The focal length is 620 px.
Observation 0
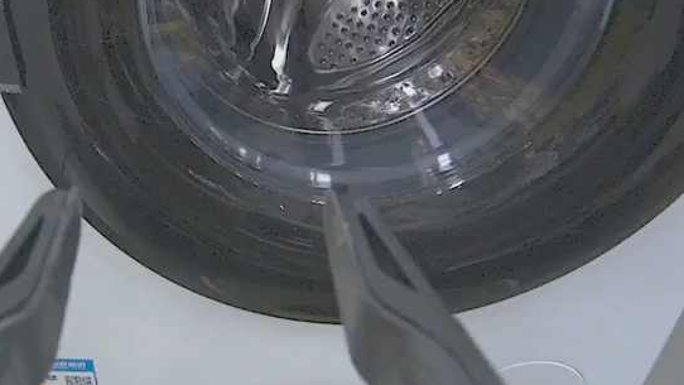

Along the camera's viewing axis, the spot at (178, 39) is 0.422 m out.
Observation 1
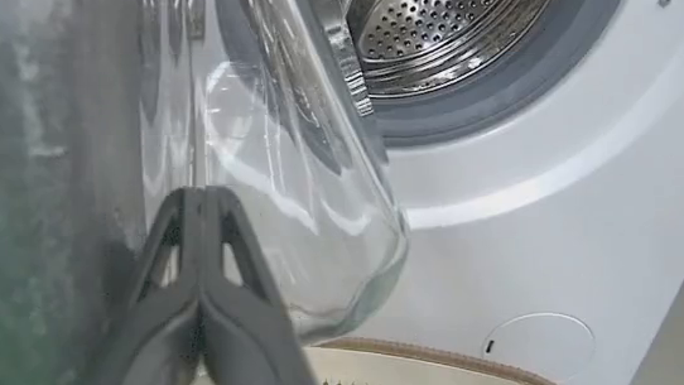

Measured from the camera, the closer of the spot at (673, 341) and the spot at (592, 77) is the spot at (592, 77).
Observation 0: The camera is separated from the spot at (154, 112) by 0.424 m.
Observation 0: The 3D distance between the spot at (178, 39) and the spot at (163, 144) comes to 0.076 m.
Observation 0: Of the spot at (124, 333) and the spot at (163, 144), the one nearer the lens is the spot at (163, 144).
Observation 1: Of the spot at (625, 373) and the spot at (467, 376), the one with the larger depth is the spot at (625, 373).
